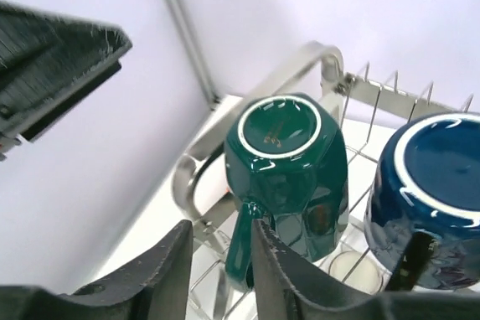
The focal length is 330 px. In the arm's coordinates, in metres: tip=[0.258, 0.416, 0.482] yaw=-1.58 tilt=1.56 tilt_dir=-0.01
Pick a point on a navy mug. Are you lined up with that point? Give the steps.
Navy mug: pixel (439, 187)
Where the gripper would land if lowered vertically: (250, 281)
Error right in the picture ≈ 0.109 m
Error up in the picture ≈ 0.026 m
Picture right, in the arm's axes = (cos(yaw), sin(yaw)) = (cos(-1.58), sin(-1.58)) = (-0.009, -1.000)
Picture up, in the arm's axes = (-sin(yaw), cos(yaw)) = (1.000, -0.009)
Move = error right × picture right + error up × picture up = 0.109 × (-0.009, -1.000) + 0.026 × (1.000, -0.009) = (0.025, -0.109) m
Goal = tip + move = (0.258, 0.416) + (0.025, -0.109) = (0.283, 0.307) m
Distance to move = √(0.025² + (-0.109)²) = 0.112 m
Lined up (within 0.02 m)? 0.112 ≥ 0.02, so no
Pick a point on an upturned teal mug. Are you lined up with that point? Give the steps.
Upturned teal mug: pixel (284, 170)
Where the gripper would land if lowered vertically: (250, 281)
Error right in the picture ≈ 0.032 m
Error up in the picture ≈ 0.033 m
Picture right, in the arm's axes = (cos(yaw), sin(yaw)) = (cos(-1.58), sin(-1.58)) = (-0.009, -1.000)
Picture up, in the arm's axes = (-sin(yaw), cos(yaw)) = (1.000, -0.009)
Move = error right × picture right + error up × picture up = 0.032 × (-0.009, -1.000) + 0.033 × (1.000, -0.009) = (0.033, -0.032) m
Goal = tip + move = (0.258, 0.416) + (0.033, -0.032) = (0.291, 0.384) m
Distance to move = √(0.033² + (-0.032)²) = 0.046 m
Lined up (within 0.02 m)? 0.046 ≥ 0.02, so no
